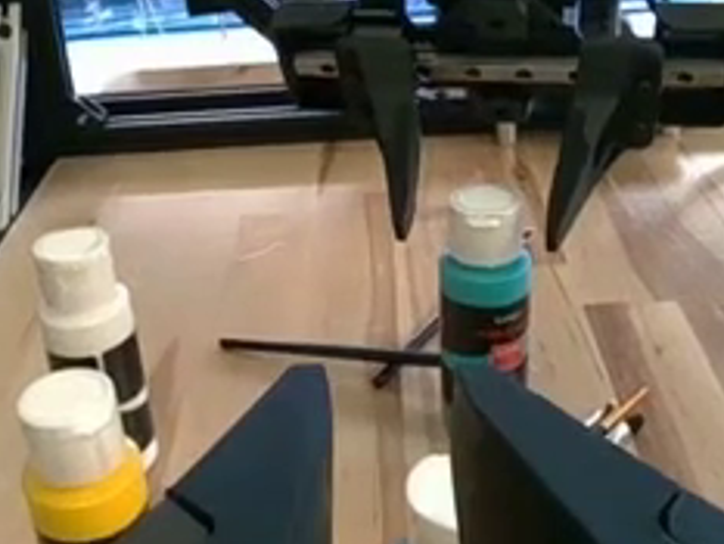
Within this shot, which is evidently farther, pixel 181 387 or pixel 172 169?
pixel 172 169

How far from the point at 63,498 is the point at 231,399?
6.45 inches

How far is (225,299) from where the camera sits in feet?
1.67

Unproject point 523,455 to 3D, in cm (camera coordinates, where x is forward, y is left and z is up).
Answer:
(8.2, -1.3, -1.4)

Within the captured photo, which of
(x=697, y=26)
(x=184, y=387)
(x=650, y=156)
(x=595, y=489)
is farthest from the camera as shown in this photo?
(x=650, y=156)

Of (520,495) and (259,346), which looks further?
(259,346)

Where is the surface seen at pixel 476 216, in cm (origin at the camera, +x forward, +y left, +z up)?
(36.2, -4.0, 2.0)

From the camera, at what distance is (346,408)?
0.43 m

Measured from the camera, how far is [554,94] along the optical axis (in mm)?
400

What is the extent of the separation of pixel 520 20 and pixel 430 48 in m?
0.04

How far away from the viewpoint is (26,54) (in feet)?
2.11

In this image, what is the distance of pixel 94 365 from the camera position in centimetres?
36.1

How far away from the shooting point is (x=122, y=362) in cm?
36.8

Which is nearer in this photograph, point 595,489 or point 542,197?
point 595,489

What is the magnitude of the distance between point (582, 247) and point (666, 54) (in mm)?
182

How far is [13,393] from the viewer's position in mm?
449

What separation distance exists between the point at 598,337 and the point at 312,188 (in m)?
0.23

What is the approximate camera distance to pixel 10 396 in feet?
1.47

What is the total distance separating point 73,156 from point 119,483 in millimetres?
452

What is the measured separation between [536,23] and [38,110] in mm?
398

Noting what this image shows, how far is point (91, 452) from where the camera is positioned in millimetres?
272

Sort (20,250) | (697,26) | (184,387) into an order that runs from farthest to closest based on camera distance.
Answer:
(20,250), (184,387), (697,26)

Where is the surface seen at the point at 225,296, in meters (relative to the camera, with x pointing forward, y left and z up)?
(0.513, 0.071, -0.012)
